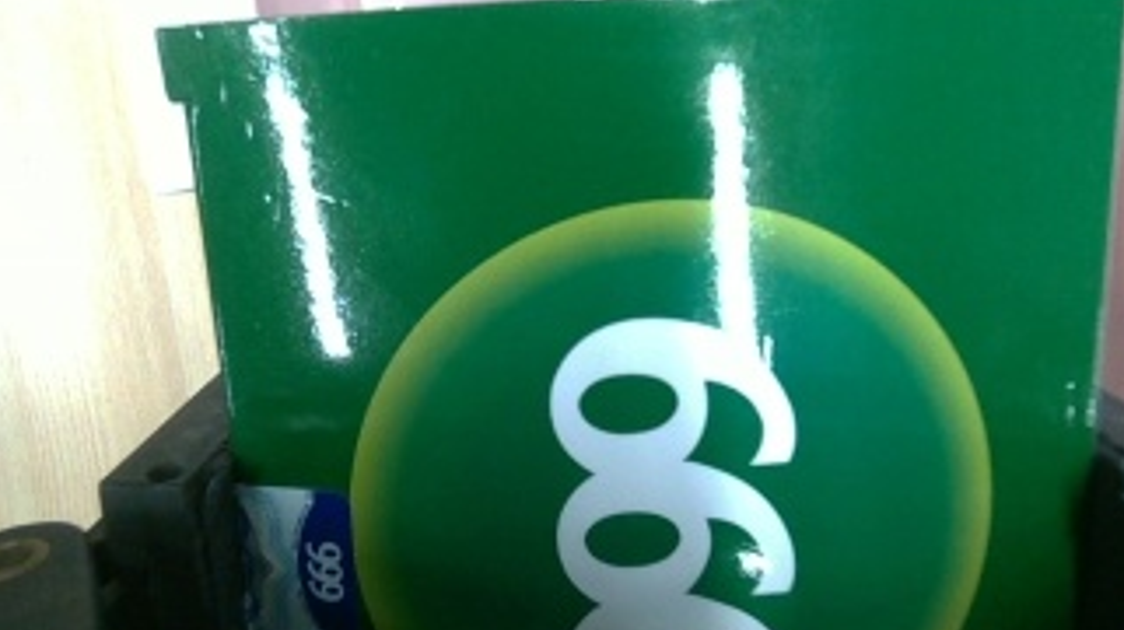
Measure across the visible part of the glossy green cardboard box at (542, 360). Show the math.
Real span ≈ 7.6 cm
Edges: (225, 360), (1094, 360)
Span in the image = 1094 − 225 = 869 px
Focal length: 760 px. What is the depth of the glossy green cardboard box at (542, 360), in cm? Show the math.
Distance = focal length × real span / span in the image = 760 × 7.6 / 869 = 6.6 cm
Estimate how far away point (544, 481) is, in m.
0.068
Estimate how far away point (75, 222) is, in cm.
24.3
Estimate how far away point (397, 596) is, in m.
0.071
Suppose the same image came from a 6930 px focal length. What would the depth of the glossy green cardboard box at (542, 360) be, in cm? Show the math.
Distance = focal length × real span / span in the image = 6930 × 7.6 / 869 = 60.6 cm
